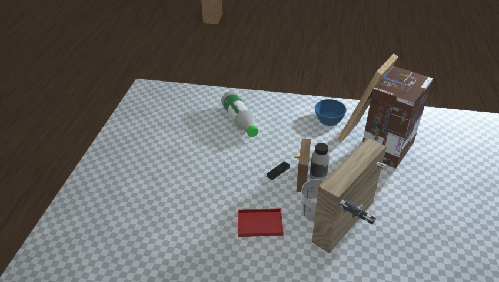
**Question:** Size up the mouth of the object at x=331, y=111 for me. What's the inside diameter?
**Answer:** 8 centimetres

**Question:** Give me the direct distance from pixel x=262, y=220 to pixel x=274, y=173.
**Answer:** 14 centimetres

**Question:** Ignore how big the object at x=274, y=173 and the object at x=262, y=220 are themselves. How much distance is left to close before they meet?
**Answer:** 10 centimetres

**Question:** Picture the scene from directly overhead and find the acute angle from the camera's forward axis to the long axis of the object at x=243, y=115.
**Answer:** 23 degrees

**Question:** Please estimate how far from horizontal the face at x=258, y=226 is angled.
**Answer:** 0 degrees

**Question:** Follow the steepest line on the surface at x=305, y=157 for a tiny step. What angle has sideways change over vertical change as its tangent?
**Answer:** 89 degrees

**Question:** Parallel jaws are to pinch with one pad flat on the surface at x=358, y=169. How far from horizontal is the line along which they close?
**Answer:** 90 degrees

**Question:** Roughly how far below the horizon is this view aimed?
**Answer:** 41 degrees

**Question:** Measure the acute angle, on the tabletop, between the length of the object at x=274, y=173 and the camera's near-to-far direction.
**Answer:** 48 degrees

